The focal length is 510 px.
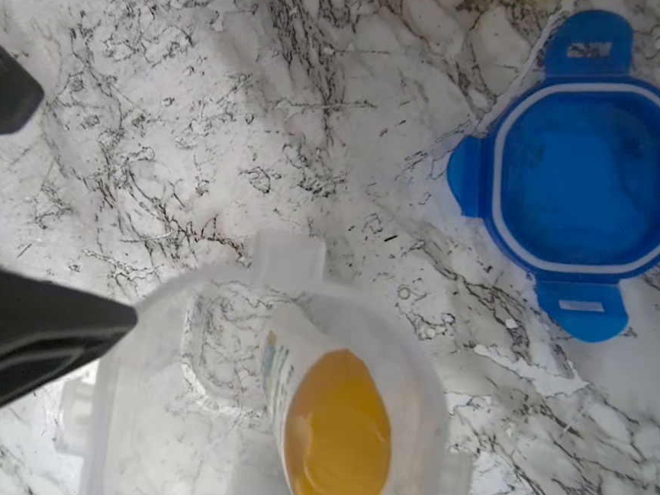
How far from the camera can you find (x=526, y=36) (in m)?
0.260

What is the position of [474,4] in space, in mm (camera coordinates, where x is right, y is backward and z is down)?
(61, -258, -102)

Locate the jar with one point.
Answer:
[172, 423]

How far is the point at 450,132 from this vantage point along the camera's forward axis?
25.7 cm

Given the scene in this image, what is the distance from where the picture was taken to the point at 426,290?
0.835 ft

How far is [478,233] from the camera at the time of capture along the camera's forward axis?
257 mm

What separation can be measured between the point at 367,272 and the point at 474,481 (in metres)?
0.102

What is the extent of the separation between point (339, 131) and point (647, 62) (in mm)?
134

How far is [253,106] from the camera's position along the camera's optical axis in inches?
9.74

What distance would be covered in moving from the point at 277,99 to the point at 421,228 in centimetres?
8.8

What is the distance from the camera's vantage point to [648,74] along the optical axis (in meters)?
0.265

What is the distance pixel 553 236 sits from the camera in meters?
0.258

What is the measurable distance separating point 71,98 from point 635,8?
0.261 metres

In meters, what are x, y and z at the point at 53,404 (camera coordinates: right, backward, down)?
(-0.141, -0.235, 0.075)

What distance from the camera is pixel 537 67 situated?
261 millimetres
